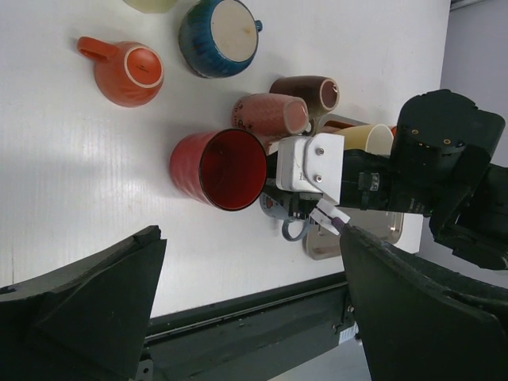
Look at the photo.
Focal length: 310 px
(1) If a tool sweeps the red mug near (221, 169) rightward in the camera image, does the red mug near (221, 169) get closer to the brown mug near (309, 91)?
Solution: yes
(2) Shove the blue cup toward the brown mug near (309, 91): does it go right or left in this picture?
Solution: right
(3) Measuring horizontal pixel position from the image's left edge, is the red mug near (221, 169) nearer to that edge than the orange mug near (127, 73)?
Solution: no
(4) After a horizontal flip of the picture, which one should I tell a viewer is the rightmost, the orange mug near (127, 73) or the pink flowered mug near (270, 115)?
Solution: the orange mug
(5) Seen from the wrist camera, if the blue cup were carried over to a box held by the gripper, which way would the blue cup move, right or left?
Solution: right
(6) In a depth map coloured red for near and blue for far, would the orange mug near (127, 73) be redder than the red mug near (221, 169)?
Solution: yes
